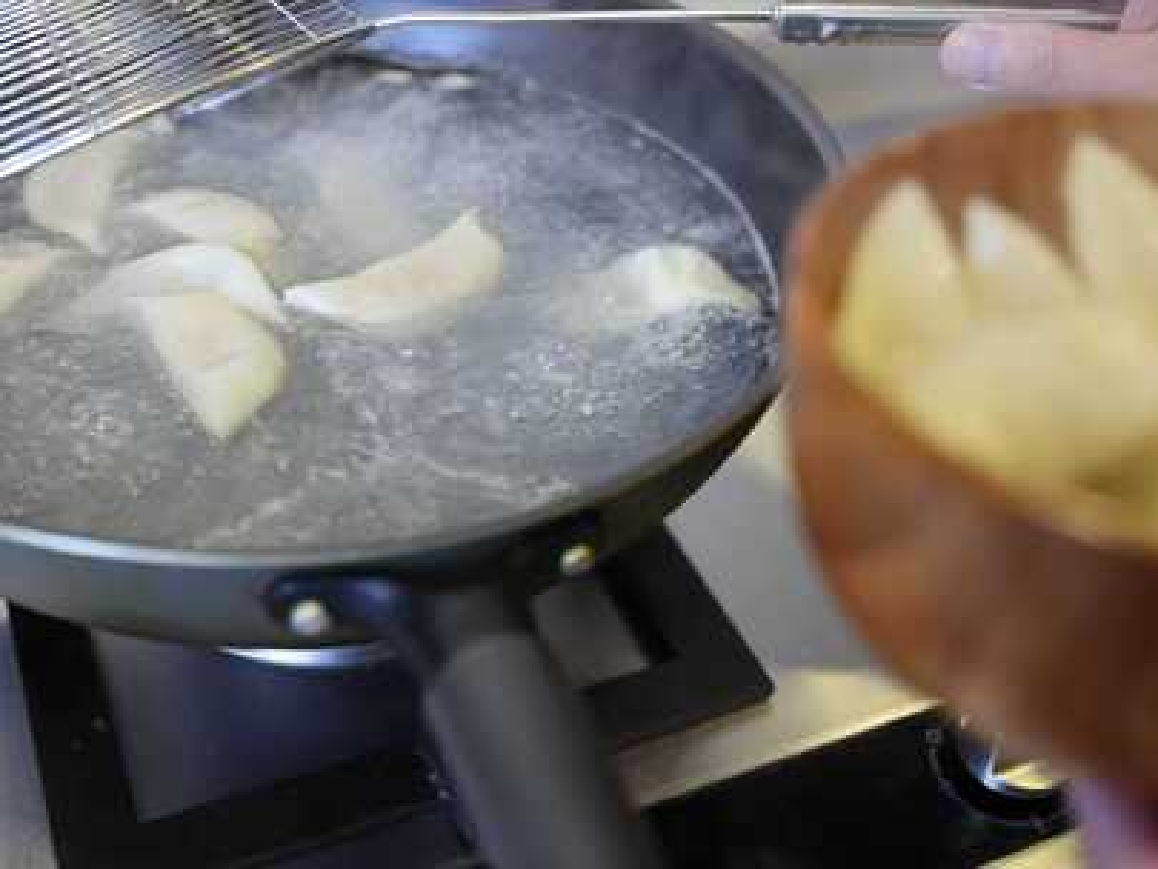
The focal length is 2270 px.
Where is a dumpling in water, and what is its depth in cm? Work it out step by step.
Pixel: (413, 284)
Endpoints: (298, 310), (501, 255)
Apparent size = sqrt((501 - 298)^2 + (310 - 255)^2) = 210 px
Real size ≈ 6.5 cm
Depth = focal length * real size / apparent size = 2270 * 6.5 / 210 = 70.3 cm
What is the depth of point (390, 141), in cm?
78.7
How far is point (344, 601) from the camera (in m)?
0.54
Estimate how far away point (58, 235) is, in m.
0.73
